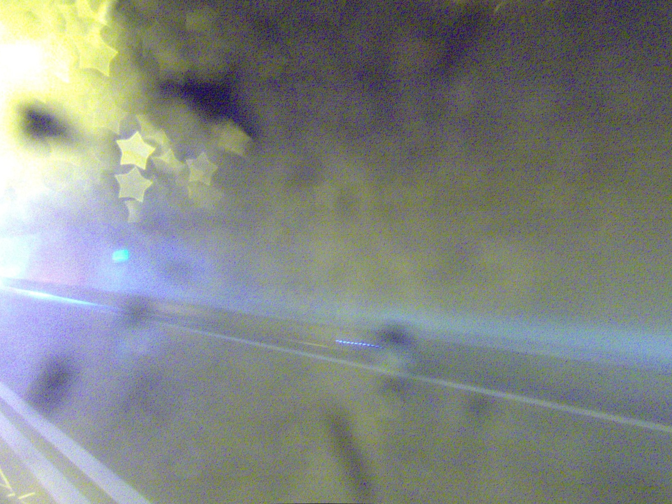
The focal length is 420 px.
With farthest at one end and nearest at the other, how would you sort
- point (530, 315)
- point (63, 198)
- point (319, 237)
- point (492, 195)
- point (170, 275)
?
point (63, 198) > point (170, 275) > point (319, 237) > point (492, 195) > point (530, 315)

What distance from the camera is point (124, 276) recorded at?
46.9 feet

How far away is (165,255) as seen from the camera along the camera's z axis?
12.5m

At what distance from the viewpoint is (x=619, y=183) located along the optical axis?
522 cm

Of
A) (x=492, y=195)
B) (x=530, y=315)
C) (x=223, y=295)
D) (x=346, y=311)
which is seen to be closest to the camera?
(x=530, y=315)

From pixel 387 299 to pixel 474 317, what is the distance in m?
1.56

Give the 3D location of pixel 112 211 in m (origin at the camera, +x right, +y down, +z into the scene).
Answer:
(-8.11, -1.43, 14.98)

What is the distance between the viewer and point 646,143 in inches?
197

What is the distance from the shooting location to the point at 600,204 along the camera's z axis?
536 cm

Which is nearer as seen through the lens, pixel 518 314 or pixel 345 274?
pixel 518 314

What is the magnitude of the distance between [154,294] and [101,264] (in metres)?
4.60

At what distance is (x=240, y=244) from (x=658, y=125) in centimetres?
806

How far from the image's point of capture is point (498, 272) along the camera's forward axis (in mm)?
6125

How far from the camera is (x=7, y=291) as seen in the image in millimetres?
18192

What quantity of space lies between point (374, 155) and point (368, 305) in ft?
8.52

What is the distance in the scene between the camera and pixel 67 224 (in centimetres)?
1808

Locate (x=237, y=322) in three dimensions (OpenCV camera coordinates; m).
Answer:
(-2.37, 1.66, 10.08)

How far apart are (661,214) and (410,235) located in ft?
10.8

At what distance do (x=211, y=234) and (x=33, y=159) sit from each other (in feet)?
30.2

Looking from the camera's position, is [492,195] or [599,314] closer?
[599,314]

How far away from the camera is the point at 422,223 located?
6.94 metres

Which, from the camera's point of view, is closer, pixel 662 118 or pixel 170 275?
pixel 662 118

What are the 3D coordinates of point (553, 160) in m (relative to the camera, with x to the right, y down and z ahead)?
(2.90, -1.19, 5.67)
